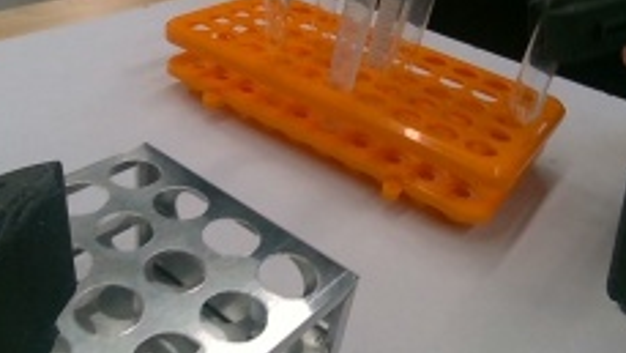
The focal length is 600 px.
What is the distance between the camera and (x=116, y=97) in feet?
1.31

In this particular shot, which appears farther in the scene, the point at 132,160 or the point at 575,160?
the point at 575,160

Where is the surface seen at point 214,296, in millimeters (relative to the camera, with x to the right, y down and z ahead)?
(-28, 34, 168)

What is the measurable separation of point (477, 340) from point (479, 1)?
3.349 feet

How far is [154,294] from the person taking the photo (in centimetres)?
16.4

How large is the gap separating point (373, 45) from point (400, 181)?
9.6 cm

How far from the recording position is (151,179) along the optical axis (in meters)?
0.22

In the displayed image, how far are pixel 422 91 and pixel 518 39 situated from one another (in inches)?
34.37

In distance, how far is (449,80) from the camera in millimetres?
394

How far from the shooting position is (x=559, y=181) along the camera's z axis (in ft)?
1.31

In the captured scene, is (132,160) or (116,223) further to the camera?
(132,160)

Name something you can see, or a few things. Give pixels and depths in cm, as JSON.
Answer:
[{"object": "orange rack", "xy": [384, 108], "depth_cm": 34.1}, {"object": "empty metal rack", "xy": [179, 313], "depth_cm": 16.0}]

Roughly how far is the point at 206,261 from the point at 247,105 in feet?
0.70

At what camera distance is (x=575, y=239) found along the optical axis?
350 mm

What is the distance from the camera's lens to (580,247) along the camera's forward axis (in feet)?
1.13

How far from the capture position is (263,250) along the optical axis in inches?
7.40

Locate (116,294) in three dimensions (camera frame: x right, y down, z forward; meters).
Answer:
(-0.055, 0.033, 0.164)

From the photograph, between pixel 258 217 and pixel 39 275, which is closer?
pixel 39 275
